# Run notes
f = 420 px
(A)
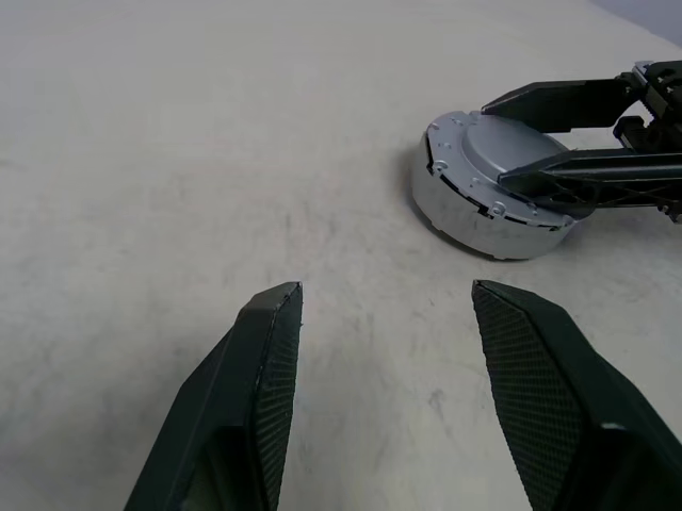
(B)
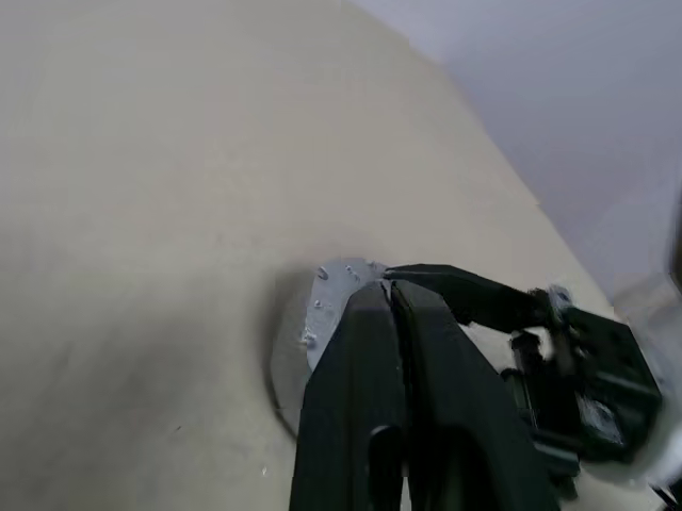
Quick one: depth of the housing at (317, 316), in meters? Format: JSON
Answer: {"result_m": 0.169}
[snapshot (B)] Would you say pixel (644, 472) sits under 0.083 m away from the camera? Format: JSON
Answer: {"result": false}
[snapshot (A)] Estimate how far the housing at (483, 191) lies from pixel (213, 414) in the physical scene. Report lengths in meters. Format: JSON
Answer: {"result_m": 0.163}
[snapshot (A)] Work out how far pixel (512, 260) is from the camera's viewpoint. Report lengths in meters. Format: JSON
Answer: {"result_m": 0.218}
